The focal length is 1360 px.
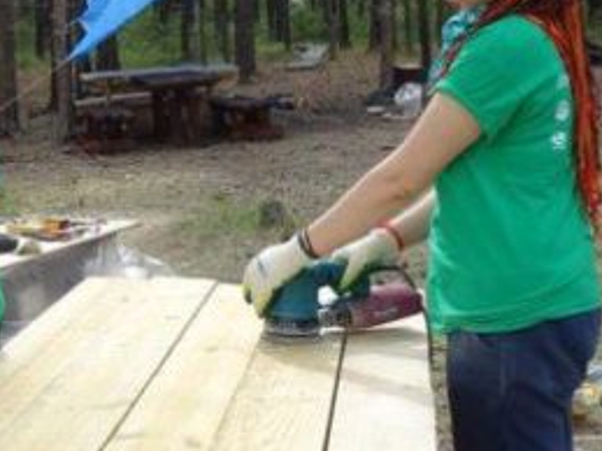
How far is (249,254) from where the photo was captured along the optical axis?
8772 millimetres

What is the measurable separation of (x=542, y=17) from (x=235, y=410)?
813 mm

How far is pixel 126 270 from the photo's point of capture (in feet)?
23.6

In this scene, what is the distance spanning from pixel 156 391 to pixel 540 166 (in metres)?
0.75

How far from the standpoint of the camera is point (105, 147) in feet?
51.4

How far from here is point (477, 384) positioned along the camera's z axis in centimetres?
224

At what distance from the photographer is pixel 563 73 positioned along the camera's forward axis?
7.43ft

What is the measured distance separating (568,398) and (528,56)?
567 mm

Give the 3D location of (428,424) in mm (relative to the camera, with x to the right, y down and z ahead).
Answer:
(201, 320, 2275)

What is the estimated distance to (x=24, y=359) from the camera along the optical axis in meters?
2.60

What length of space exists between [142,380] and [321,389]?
1.05ft

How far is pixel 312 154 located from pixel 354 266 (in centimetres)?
1199

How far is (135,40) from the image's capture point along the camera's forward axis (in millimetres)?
30874

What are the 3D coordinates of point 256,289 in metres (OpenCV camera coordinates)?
(-0.09, 0.12, 2.59)

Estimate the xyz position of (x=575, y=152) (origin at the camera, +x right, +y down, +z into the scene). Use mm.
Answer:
(441, -121, 2312)

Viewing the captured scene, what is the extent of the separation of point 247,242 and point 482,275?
276 inches

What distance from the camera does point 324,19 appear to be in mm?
32362

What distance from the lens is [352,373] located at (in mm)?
2564
